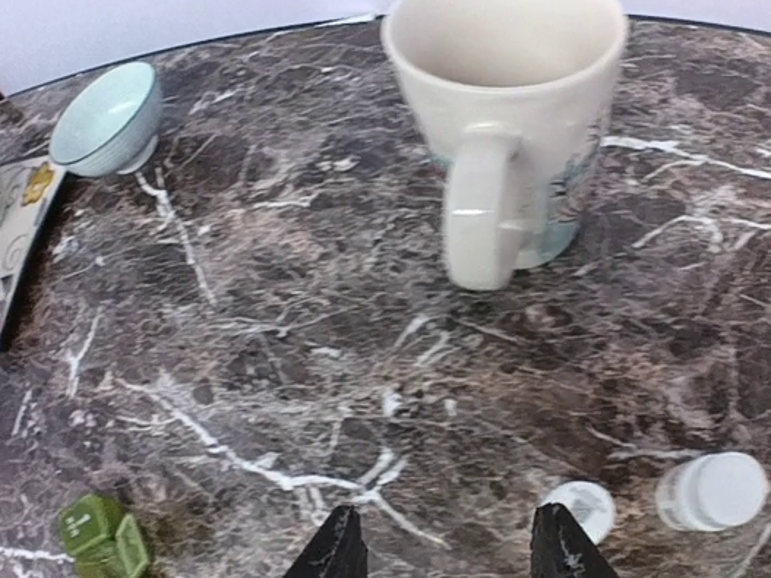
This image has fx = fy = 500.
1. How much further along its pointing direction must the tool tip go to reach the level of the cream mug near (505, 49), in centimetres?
~17.2 cm.
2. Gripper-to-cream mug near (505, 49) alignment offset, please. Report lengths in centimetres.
Right 2.5 cm, then up 8.8 cm.
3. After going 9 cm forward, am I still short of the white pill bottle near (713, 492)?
No.
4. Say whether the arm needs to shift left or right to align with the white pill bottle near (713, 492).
Right.
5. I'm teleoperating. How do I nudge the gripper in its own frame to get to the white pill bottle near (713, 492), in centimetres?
Right 9.8 cm, then down 5.3 cm, then forward 4.4 cm.
